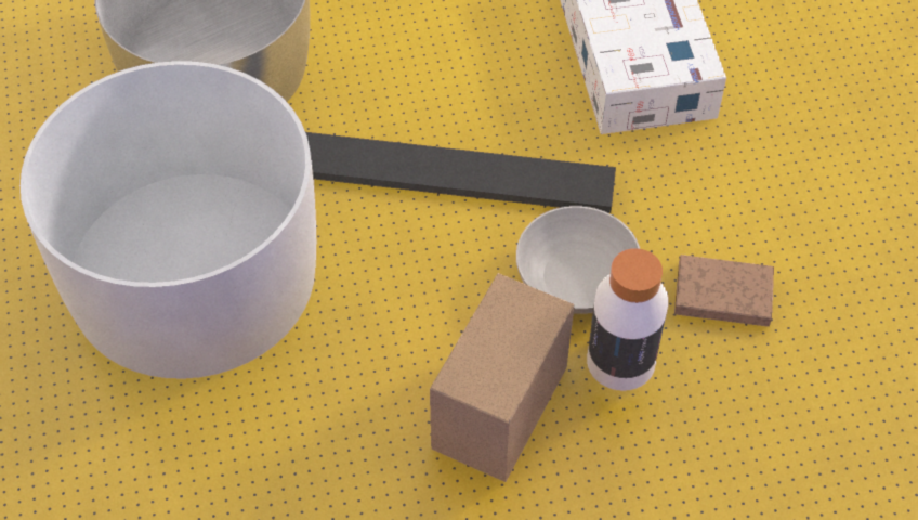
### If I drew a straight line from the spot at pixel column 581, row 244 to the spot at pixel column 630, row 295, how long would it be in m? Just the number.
0.139

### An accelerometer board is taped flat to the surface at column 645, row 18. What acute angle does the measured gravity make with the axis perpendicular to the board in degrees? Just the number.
0

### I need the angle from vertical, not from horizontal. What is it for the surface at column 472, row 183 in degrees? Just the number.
90

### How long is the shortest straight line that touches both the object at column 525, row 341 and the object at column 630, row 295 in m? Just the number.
0.014

